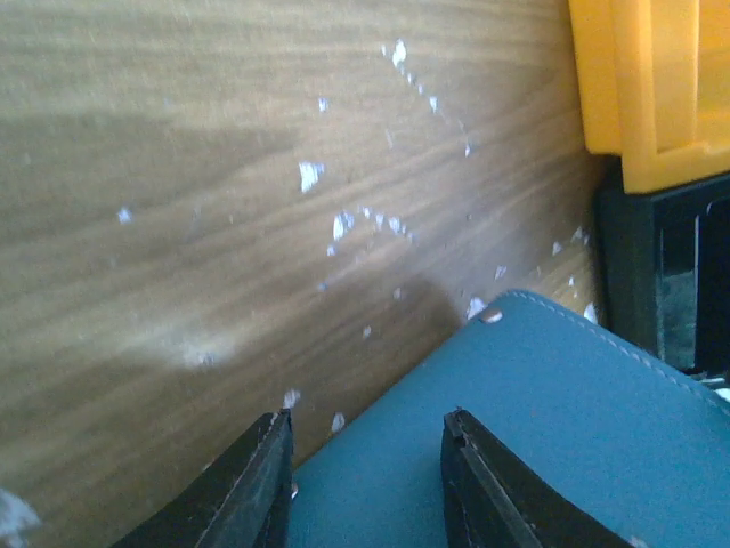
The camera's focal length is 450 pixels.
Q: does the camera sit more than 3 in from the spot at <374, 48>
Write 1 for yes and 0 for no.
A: 1
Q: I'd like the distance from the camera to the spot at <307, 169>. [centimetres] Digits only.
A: 10.2
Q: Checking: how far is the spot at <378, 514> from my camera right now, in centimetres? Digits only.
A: 9.4
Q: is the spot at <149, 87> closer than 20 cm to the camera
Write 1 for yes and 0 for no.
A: 1
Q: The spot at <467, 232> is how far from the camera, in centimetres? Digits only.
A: 14.9
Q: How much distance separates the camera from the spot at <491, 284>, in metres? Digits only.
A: 0.164
